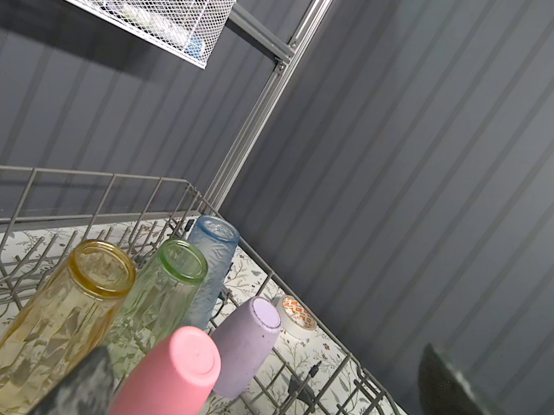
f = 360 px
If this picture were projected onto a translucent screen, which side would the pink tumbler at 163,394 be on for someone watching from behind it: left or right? right
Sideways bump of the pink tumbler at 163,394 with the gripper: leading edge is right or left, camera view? left
